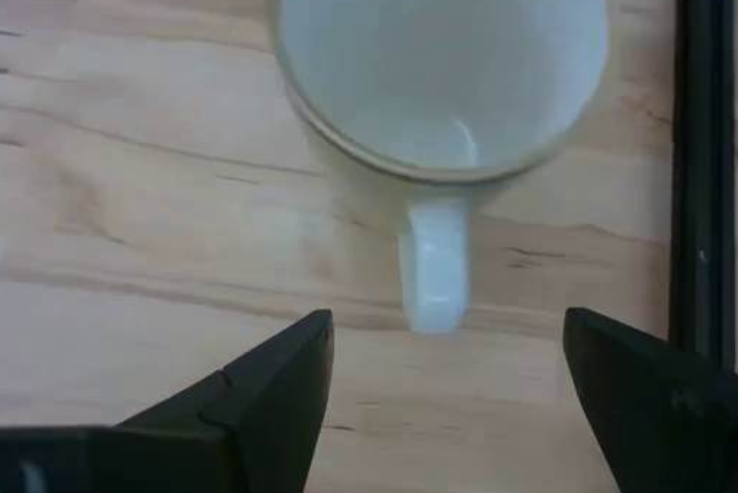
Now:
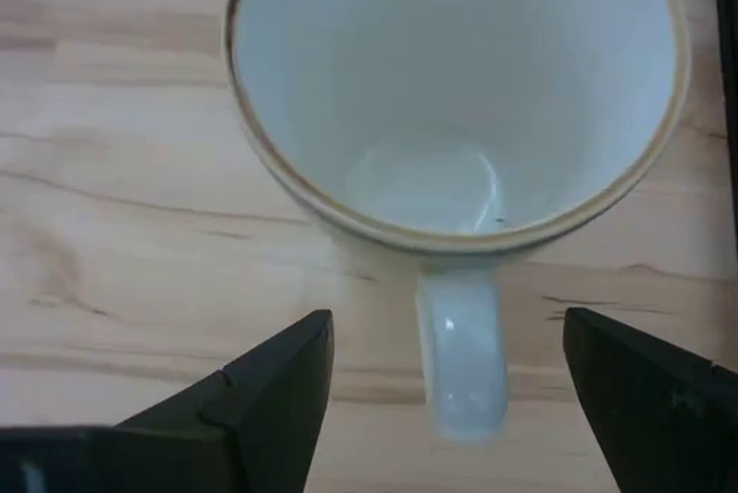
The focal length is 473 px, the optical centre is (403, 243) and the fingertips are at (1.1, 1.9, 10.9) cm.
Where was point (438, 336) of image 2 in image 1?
[418, 256]
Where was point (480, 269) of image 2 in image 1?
[459, 198]
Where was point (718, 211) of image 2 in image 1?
[658, 184]
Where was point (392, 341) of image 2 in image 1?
[377, 277]
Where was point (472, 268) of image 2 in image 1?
[453, 196]
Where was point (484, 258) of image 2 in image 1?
[463, 188]
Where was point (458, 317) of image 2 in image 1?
[436, 241]
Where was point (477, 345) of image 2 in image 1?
[449, 263]
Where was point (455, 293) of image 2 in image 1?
[436, 219]
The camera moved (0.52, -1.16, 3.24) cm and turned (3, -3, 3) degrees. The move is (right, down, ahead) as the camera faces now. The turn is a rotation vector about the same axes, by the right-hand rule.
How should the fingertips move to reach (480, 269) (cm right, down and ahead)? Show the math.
Same point in image 1: (459, 198)
Lens distortion: small
Without the rotation = (459, 198) rotated by (-3, 3, -3) degrees = (482, 219)
Shift in y = 219 - 269 = -50 px
Pixels from centre = 219 - 243 = -24 px
Depth = (focal length · move down - pixels from centre · move ahead) / shift = (473 · (-1.16) - (-24) · 3.24) / (-50) = (-548.68 - (-77.76)) / (-50) = -470.92 / (-50) = 9.4 cm
Right of the camera = (x - centre x) · depth / focal length = (480 - 403) · 9.4 / 473 = 1.5 cm
Down from the camera = (y - centre y) · depth / focal length = (269 - 243) · 9.4 / 473 = 0.5 cm
Offset = (right, down, depth) - fingertips = (1.5, 0.5, 9.4) - (1.1, 1.9, 10.9) = (0.4, -1.4, -1.5) cm
Between the fingers? maybe
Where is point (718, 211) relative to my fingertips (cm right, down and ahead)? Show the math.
Same point in image 1: (658, 184)
Lens distortion: small
Without the rotation = (658, 184) rotated by (-3, 3, -3) degrees = (686, 193)
Shift in x = 686 - 718 = -32 px
Pixels from centre = 686 - 403 = 283 px
Depth = (focal length · move right - pixels from centre · move ahead) / shift = (473 · 0.52 - 283 · 3.24) / (-32) = (245.96 - 916.92) / (-32) = -670.96 / (-32) = 21.0 cm
Right of the camera = (x - centre x) · depth / focal length = (718 - 403) · 21.0 / 473 = 14.0 cm
Down from the camera = (y - centre y) · depth / focal length = (211 - 243) · 21.0 / 473 = -1.4 cm
Offset = (right, down, depth) - fingertips = (14.0, -1.4, 21.0) - (1.1, 1.9, 10.9) = (12.9, -3.3, 10.1) cm
Between the fingers? no
